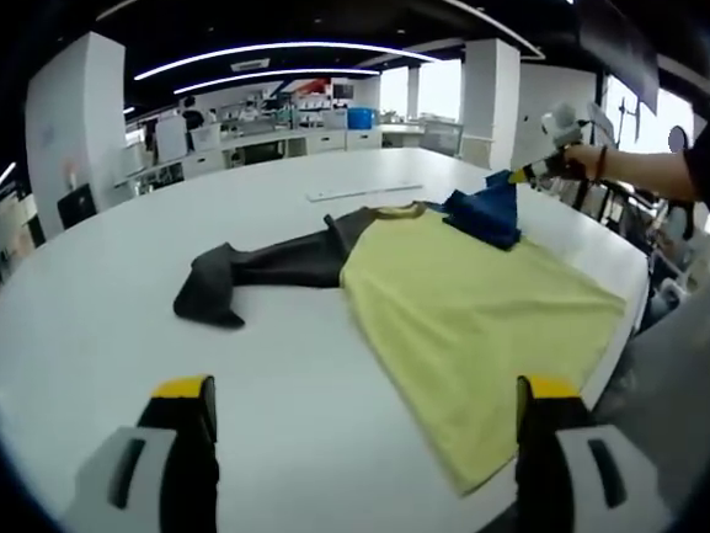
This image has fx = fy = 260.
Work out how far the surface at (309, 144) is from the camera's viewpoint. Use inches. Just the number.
89.6
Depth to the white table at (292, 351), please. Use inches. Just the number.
8.9
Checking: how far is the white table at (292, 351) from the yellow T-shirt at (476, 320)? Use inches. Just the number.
7.4
